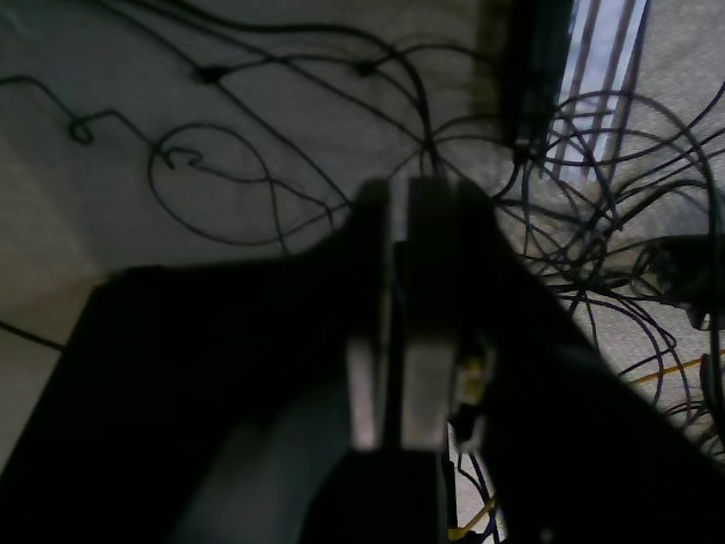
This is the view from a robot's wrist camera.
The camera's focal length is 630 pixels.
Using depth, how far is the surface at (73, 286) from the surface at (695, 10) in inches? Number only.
32
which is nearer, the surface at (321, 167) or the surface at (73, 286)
surface at (321, 167)
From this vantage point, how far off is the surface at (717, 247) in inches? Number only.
30
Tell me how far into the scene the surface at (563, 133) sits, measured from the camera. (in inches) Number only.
26
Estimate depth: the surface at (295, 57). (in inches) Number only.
25
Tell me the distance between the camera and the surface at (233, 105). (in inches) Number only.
26
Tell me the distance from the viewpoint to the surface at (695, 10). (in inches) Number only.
23
